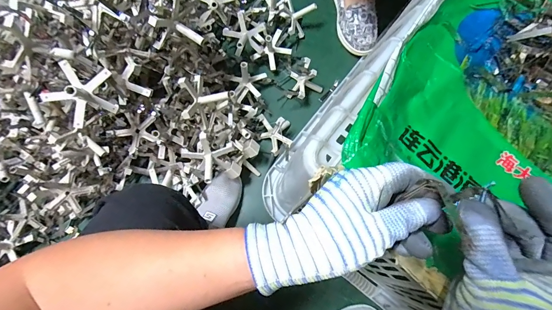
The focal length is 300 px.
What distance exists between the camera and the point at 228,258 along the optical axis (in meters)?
0.222

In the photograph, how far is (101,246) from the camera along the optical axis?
9.43 inches

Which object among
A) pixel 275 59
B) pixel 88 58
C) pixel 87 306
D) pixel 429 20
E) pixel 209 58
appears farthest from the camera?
pixel 275 59

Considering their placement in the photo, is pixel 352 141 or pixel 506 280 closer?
pixel 506 280

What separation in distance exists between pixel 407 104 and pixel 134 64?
46.5 centimetres

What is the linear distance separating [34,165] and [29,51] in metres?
0.312

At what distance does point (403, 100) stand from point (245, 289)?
0.288 m

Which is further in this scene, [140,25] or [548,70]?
[140,25]

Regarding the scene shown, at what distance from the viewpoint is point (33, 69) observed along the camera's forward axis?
19.43 inches

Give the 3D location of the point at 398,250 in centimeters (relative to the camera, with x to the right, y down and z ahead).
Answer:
(10.6, 8.3, 26.0)

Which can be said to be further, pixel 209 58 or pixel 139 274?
pixel 209 58

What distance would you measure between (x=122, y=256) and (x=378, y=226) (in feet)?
0.639

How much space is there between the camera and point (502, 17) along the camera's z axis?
1.347 feet

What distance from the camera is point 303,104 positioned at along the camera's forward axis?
80.8cm

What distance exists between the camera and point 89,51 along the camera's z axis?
1.695ft

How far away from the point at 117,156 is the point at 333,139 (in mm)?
551

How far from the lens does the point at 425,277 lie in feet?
1.012

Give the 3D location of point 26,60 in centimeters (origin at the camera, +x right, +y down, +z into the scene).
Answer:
(-39.7, -15.1, 47.6)

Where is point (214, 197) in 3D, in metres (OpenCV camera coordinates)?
(-0.145, 0.100, 0.705)

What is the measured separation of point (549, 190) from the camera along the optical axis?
0.197 meters

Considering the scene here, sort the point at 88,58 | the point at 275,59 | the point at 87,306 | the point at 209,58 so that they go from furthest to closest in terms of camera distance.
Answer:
1. the point at 275,59
2. the point at 209,58
3. the point at 88,58
4. the point at 87,306

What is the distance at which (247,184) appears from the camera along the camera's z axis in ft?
2.488

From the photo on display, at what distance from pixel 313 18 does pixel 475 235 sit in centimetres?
80.7
